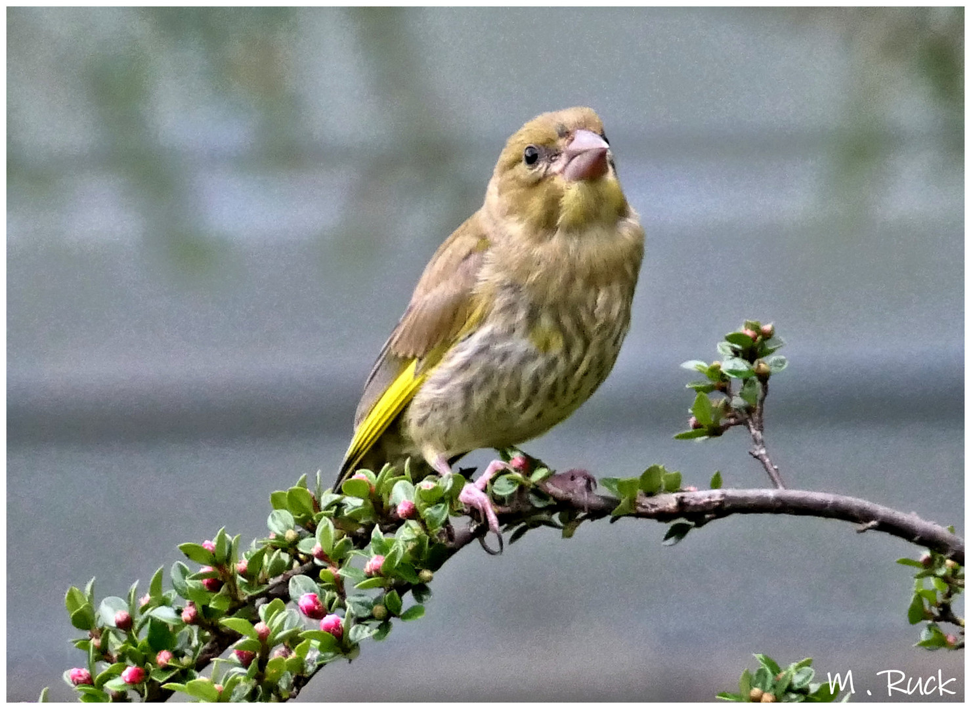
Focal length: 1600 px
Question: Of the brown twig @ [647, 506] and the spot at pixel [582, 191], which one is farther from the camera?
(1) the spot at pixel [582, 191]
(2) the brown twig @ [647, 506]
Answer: 1

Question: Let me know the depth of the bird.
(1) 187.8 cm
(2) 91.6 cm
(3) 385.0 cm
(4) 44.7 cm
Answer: 4

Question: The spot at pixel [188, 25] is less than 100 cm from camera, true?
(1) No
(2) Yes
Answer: 2

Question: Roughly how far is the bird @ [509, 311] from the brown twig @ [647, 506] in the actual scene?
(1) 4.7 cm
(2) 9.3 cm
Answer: 2

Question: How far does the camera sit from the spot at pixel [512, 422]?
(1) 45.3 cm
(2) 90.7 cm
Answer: 1

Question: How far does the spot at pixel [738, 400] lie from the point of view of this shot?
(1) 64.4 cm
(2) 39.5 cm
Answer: 2

